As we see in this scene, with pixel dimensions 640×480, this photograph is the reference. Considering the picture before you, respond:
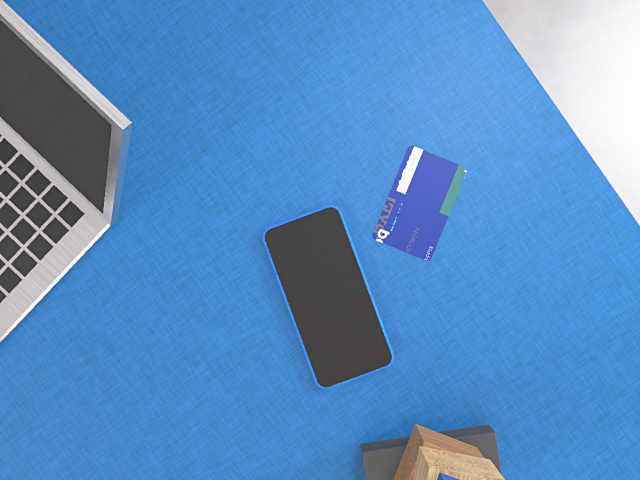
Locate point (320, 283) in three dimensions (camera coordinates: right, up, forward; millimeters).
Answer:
(0, -37, 651)

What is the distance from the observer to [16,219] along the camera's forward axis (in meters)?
0.65

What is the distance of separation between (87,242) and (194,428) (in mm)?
182

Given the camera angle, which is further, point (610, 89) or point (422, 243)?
point (610, 89)

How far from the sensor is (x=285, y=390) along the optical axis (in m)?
0.66

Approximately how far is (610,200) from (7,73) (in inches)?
19.22

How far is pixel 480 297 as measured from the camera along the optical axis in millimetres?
659

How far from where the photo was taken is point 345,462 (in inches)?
26.00

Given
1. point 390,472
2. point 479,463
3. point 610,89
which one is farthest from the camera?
point 610,89

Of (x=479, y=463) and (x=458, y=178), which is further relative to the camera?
(x=458, y=178)

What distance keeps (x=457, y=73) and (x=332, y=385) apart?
285 mm

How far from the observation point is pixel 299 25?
657 millimetres

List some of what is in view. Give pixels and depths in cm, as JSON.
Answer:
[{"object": "phone", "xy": [328, 297], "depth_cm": 65.1}]

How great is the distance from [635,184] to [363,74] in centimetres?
95.4

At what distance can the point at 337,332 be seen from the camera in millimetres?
651

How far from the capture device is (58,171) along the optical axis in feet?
2.09

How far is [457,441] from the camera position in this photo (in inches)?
24.67

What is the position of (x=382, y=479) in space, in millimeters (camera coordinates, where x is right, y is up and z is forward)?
(51, -196, 634)
